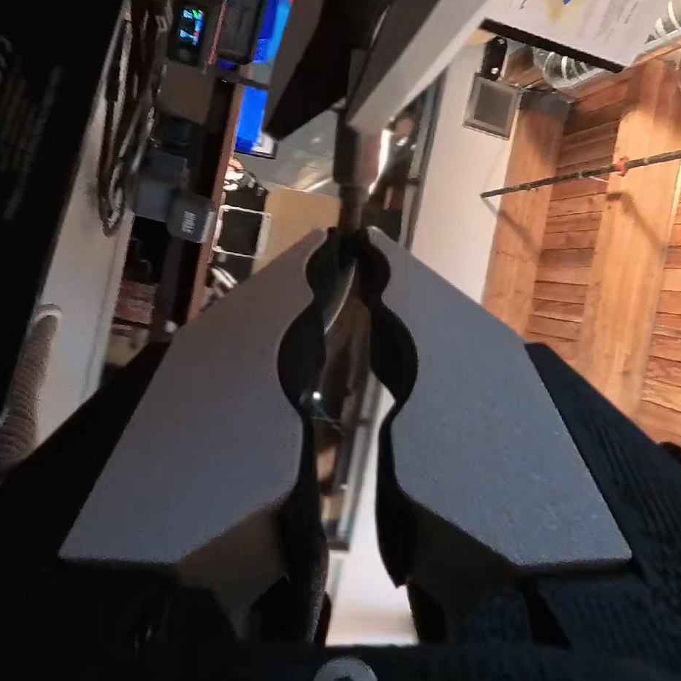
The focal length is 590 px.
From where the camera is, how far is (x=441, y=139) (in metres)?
4.279

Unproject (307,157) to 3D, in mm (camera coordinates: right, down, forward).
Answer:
(-226, -1348, 4115)

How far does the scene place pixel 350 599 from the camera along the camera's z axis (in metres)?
4.614

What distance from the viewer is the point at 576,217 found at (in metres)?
4.173

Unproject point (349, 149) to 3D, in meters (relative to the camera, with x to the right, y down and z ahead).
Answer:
(0.002, -0.043, 0.126)

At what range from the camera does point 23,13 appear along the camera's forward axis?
0.117 m

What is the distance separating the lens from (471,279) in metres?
4.483

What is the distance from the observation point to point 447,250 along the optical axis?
14.447ft

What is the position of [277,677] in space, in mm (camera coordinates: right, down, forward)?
(-5, 28, 55)

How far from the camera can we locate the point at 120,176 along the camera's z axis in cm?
31.5

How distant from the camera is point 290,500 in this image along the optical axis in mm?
73

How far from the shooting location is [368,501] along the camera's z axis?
4.547 metres
